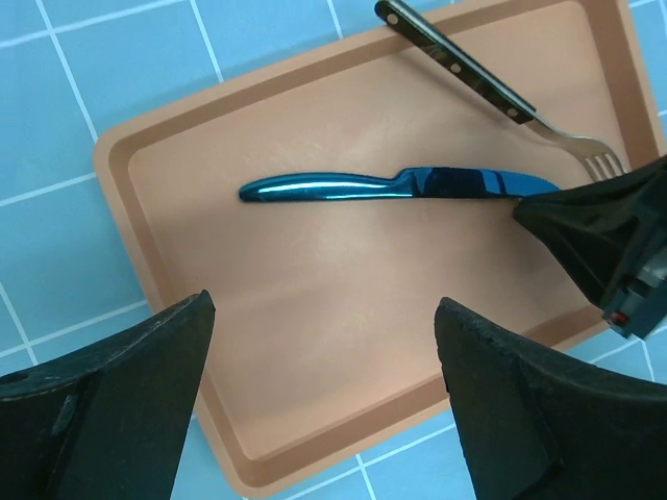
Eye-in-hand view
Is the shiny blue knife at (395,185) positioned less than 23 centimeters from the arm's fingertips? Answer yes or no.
Yes

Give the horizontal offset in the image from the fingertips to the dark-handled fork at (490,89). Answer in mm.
Right 97 millimeters

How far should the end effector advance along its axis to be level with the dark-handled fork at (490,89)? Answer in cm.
14.6 centimeters

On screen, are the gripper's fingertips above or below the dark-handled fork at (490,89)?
Below

